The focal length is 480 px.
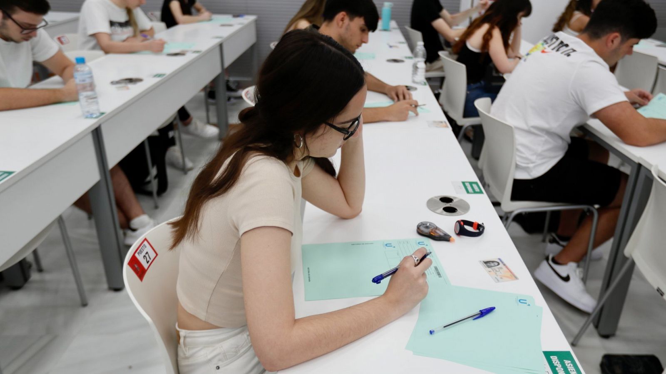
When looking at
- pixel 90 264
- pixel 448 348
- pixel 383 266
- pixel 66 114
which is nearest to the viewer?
pixel 448 348

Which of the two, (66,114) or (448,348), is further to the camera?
(66,114)

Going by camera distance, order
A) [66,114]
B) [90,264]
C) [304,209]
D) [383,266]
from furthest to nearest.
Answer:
1. [90,264]
2. [66,114]
3. [304,209]
4. [383,266]

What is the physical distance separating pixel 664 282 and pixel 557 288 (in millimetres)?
640

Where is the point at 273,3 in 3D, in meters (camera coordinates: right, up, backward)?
(-0.66, 2.04, -5.30)

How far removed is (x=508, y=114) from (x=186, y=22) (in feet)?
11.1

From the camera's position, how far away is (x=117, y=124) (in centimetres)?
203

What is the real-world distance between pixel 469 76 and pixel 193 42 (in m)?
2.01

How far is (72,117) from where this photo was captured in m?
1.85

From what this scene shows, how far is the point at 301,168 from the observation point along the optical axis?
1.10 metres

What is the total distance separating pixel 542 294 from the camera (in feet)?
6.95

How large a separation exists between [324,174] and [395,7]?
14.9ft

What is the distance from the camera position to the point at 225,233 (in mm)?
875

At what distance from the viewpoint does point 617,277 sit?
174 centimetres

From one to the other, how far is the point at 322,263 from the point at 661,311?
5.66 feet

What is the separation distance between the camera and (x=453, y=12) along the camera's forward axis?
5.21 m

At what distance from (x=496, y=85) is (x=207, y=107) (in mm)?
2335

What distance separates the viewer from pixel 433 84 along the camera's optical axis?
5.34 meters

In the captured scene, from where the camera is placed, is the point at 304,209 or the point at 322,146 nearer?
the point at 322,146

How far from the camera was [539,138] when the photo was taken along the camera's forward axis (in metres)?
1.98

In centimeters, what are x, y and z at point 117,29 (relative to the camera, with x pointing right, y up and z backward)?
(-143, 105, -317)

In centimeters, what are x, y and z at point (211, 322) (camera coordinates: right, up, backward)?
(-26, -28, -100)

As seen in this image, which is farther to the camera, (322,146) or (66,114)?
(66,114)
